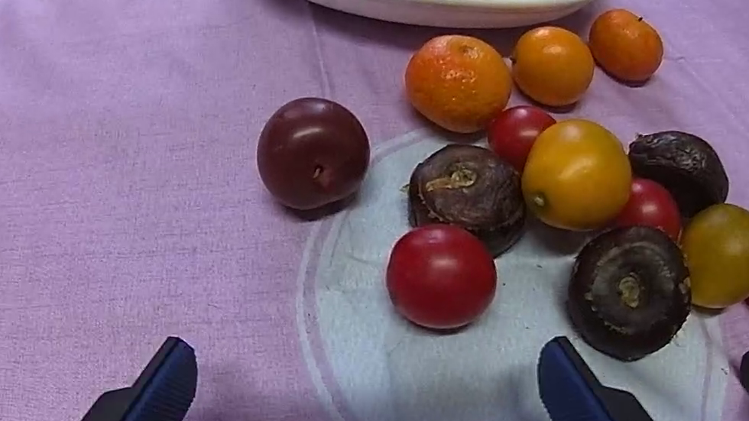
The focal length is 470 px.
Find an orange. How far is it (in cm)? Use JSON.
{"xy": [455, 79], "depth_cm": 17.2}
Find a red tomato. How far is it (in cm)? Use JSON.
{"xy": [439, 272], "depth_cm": 12.8}
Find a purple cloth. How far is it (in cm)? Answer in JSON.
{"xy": [65, 124], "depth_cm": 19.4}
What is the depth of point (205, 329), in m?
0.141
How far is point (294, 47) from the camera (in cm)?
22.4
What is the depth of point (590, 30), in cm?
22.7
